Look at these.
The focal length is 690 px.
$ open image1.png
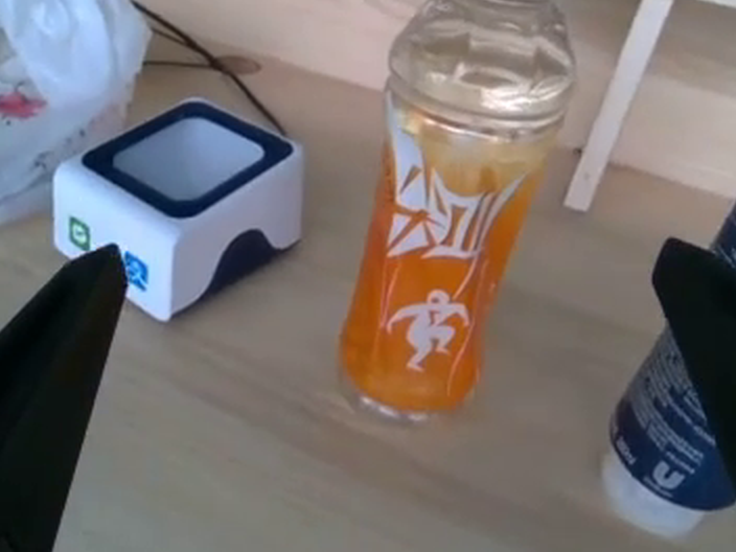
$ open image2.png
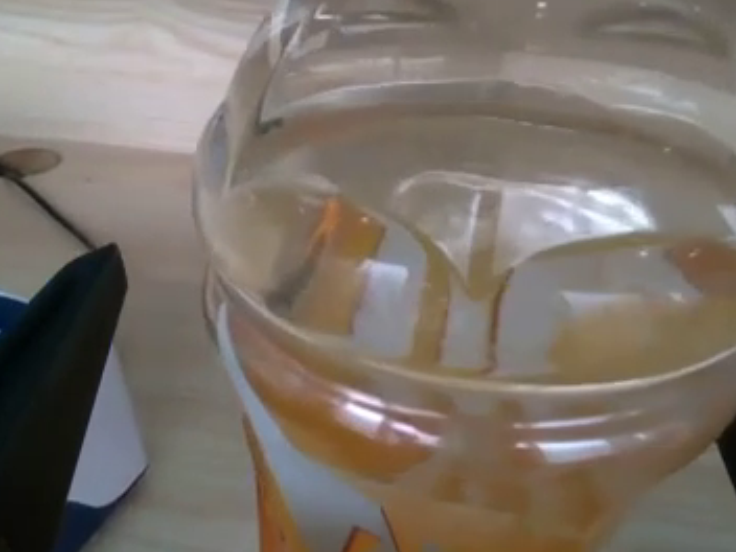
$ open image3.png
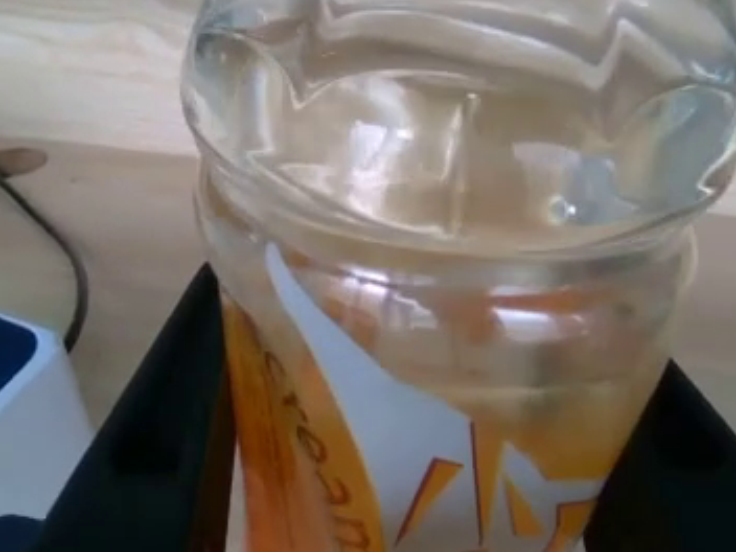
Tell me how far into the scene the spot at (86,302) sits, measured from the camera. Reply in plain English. Measured from the camera, the spot at (86,302) is 13.1 inches away.
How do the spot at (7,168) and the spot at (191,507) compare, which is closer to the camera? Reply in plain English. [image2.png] For the spot at (7,168) versus the spot at (191,507), closer to the camera is the spot at (191,507).
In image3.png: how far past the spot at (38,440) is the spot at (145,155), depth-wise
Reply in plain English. The camera's distance to the spot at (145,155) is greater than its distance to the spot at (38,440) by 10.7 inches.
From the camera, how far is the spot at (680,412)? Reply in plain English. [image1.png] The camera sees the spot at (680,412) at a depth of 10.1 inches.
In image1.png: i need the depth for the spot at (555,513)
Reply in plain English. The spot at (555,513) appears at a camera distance of 11.7 inches.
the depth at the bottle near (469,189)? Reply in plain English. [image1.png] The distance between the lens and the bottle near (469,189) is 9.6 inches.
